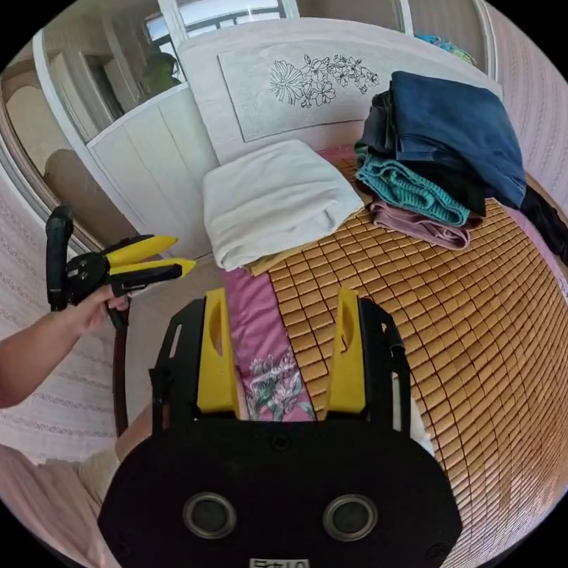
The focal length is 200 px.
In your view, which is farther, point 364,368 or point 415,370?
point 415,370

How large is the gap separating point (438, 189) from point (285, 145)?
50.5 cm

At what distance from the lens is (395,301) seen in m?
0.309

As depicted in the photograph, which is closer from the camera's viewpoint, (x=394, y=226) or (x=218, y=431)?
(x=218, y=431)

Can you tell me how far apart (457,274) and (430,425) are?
0.300 meters

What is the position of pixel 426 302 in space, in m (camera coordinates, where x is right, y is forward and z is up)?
(0.256, 0.297, -0.032)

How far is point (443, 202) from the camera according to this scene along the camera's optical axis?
28.7cm

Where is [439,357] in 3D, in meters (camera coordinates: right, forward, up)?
(0.250, 0.243, -0.115)

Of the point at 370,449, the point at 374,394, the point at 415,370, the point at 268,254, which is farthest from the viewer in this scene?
the point at 268,254

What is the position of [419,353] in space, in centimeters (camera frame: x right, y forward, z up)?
(21.3, 25.3, -10.8)

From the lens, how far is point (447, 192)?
275mm

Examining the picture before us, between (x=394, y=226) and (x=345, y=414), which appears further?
(x=394, y=226)

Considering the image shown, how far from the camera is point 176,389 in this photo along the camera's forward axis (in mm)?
61

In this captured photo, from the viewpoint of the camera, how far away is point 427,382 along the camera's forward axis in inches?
8.89

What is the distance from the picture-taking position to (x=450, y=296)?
0.969 feet

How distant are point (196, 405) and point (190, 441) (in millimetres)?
17

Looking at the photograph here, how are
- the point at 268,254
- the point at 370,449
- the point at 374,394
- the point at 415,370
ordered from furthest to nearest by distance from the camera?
the point at 268,254
the point at 415,370
the point at 374,394
the point at 370,449

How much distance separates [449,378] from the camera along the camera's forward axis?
220 millimetres

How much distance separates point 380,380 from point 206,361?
0.068m

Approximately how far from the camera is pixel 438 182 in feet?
0.907

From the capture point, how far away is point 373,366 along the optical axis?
0.069 metres

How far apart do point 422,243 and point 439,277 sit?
0.093 meters

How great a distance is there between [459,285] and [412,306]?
139 mm
